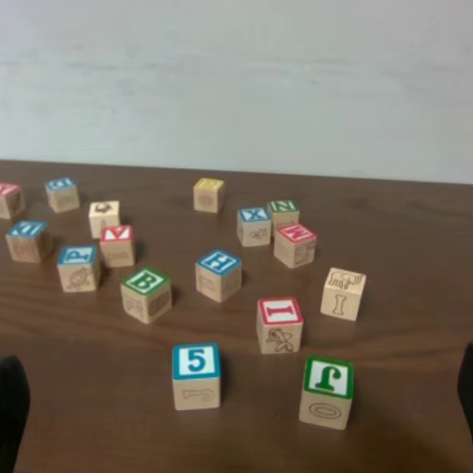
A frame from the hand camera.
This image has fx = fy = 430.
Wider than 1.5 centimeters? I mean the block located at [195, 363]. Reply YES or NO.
YES
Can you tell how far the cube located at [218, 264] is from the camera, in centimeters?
37.0
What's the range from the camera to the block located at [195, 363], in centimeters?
27.4
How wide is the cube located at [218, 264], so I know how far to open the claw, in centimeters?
3.9
